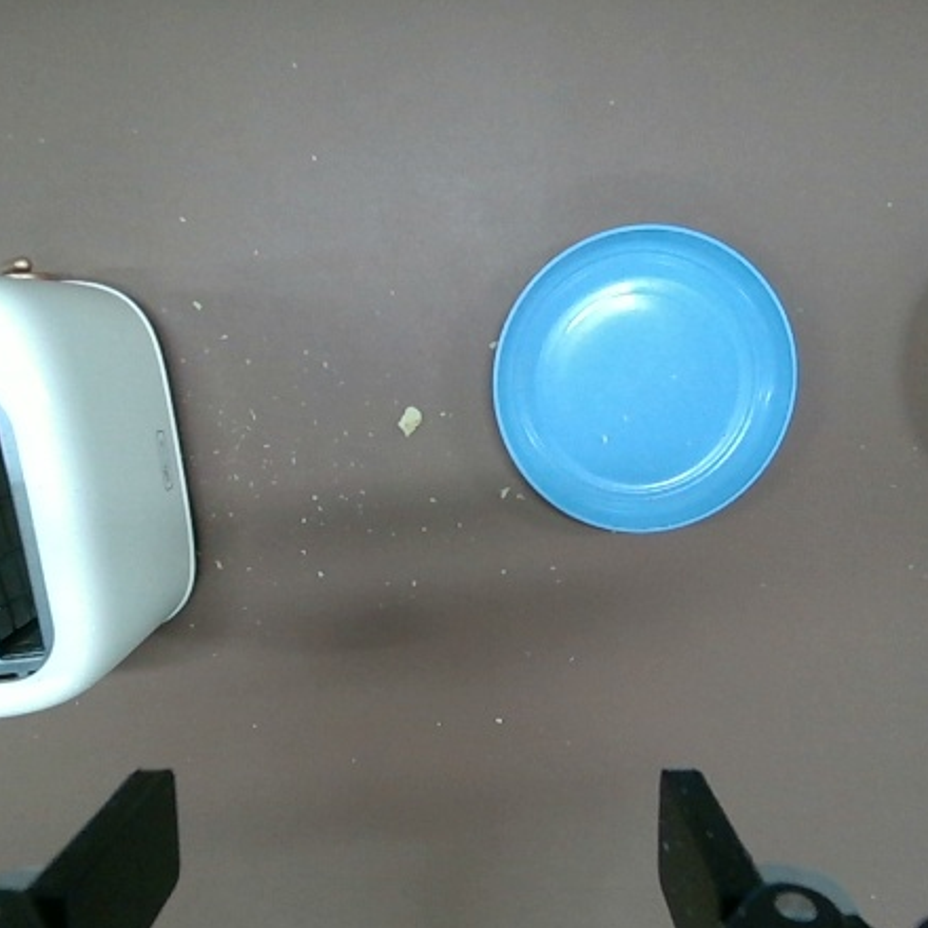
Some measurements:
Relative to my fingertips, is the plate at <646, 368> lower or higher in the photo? higher
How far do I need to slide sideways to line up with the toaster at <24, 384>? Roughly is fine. left by 20cm
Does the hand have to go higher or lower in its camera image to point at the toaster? up
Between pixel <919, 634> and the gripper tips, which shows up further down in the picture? the gripper tips
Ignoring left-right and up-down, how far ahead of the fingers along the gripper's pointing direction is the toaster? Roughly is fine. 23cm
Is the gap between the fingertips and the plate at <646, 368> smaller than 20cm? no
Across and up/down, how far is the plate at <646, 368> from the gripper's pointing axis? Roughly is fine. right by 12cm, up by 10cm
